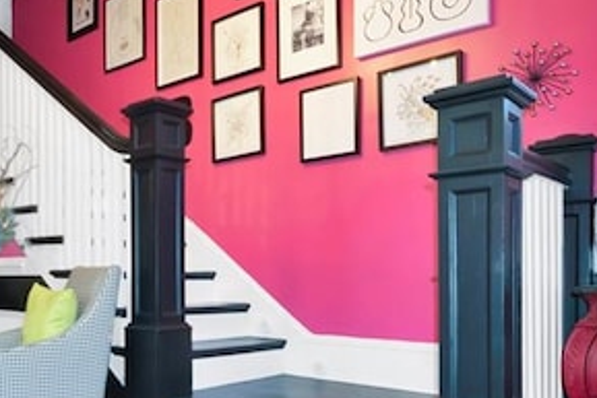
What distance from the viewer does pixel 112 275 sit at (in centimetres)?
274

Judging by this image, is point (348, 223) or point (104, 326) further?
point (348, 223)

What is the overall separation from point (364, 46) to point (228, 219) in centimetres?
127

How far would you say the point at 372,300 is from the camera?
11.0ft

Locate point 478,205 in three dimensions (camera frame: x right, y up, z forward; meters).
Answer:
(0.49, -0.02, 2.01)

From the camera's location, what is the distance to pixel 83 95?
16.1ft

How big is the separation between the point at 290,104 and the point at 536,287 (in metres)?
1.80

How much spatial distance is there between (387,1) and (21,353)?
7.92ft

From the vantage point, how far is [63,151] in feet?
11.0

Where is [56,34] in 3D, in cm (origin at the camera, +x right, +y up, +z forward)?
(-199, 137, 516)

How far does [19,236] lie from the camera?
3531 mm

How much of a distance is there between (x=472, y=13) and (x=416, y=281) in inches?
48.7

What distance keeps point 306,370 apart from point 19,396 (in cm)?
156

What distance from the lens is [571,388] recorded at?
7.61 feet

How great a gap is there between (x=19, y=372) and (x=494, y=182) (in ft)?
6.12

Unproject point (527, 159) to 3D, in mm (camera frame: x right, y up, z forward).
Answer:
(700, 119, 2284)

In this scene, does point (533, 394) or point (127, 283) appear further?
point (127, 283)

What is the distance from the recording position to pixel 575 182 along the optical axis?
2815 mm

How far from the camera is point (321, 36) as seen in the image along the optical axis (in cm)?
363

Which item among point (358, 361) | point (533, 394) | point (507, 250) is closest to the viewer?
point (507, 250)

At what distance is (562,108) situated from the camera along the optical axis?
118 inches

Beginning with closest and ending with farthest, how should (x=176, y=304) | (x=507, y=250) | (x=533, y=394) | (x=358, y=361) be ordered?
(x=507, y=250) → (x=533, y=394) → (x=176, y=304) → (x=358, y=361)

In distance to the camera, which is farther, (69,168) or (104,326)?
(69,168)
